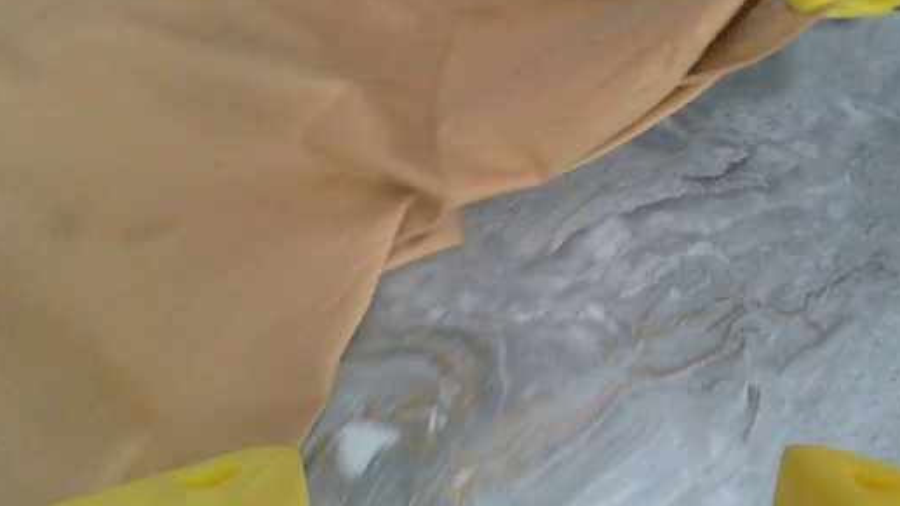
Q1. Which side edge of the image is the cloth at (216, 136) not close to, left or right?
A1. Right.

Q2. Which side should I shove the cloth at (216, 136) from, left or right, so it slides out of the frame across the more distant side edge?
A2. Left.

